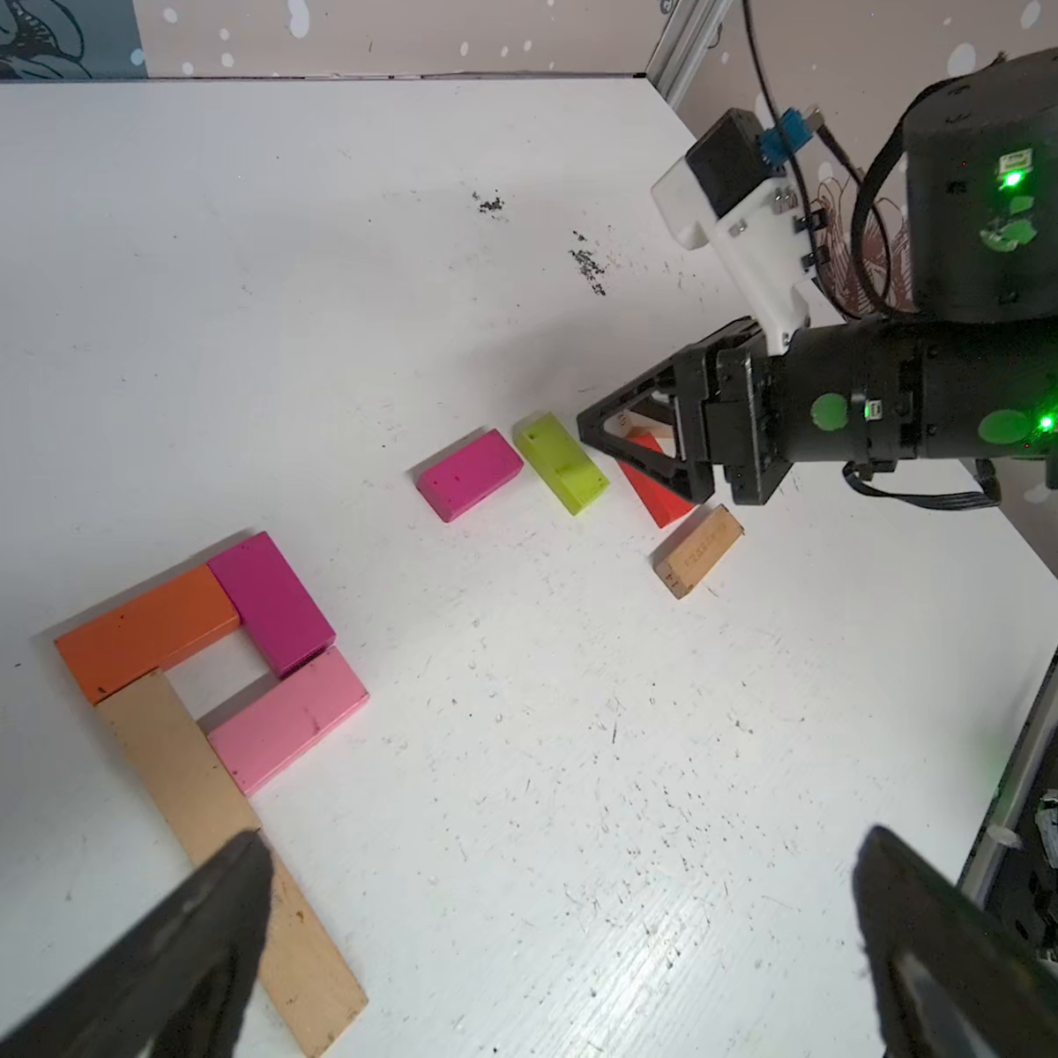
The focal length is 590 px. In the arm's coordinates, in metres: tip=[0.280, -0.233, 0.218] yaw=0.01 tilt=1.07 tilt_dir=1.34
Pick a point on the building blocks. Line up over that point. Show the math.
Building blocks: at (268, 614)
Going straight down, the gripper lands at: (372, 890)
Offset right in the picture ~ -0.065 m
Offset up in the picture ~ 0.101 m
Picture right, in the arm's axes = (cos(yaw), sin(yaw)) = (cos(0.01), sin(0.01)) = (1.000, 0.010)
Picture up, in the arm's axes = (-sin(yaw), cos(yaw)) = (-0.010, 1.000)
Move = offset right * picture right + offset up * picture up = -0.065 * (1.000, 0.010) + 0.101 * (-0.010, 1.000) = (-0.066, 0.100) m
Goal = tip + move = (0.280, -0.233) + (-0.066, 0.100) = (0.214, -0.133) m
Length of the move = sqrt((-0.066)**2 + 0.100**2) = 0.120 m
Lined up to begin with (within 0.02 m)? 0.120 >= 0.02, so no
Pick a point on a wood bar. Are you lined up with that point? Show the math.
Wood bar: at (176, 759)
Going straight down, the gripper lands at: (372, 890)
Offset right in the picture ~ -0.085 m
Offset up in the picture ~ 0.041 m
Picture right, in the arm's axes = (cos(yaw), sin(yaw)) = (cos(0.01), sin(0.01)) = (1.000, 0.010)
Picture up, in the arm's axes = (-sin(yaw), cos(yaw)) = (-0.010, 1.000)
Move = offset right * picture right + offset up * picture up = -0.085 * (1.000, 0.010) + 0.041 * (-0.010, 1.000) = (-0.085, 0.040) m
Goal = tip + move = (0.280, -0.233) + (-0.085, 0.040) = (0.195, -0.193) m
Length of the move = sqrt((-0.085)**2 + 0.040**2) = 0.094 m
Lined up (within 0.02 m)? 0.094 >= 0.02, so no
